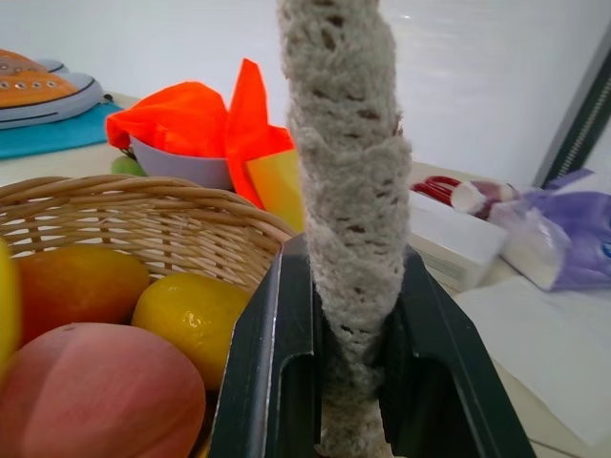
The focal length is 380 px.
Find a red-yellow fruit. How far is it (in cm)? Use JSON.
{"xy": [76, 282], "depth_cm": 19.1}
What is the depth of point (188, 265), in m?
0.217
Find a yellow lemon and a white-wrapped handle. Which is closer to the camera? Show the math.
Yellow lemon: at (186, 315), depth ~ 18.0 cm
White-wrapped handle: at (347, 191), depth ~ 5.6 cm
Comparison: 5.6 < 18.0
Closer to the camera: white-wrapped handle
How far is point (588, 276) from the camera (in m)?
0.339
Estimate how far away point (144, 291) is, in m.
0.201
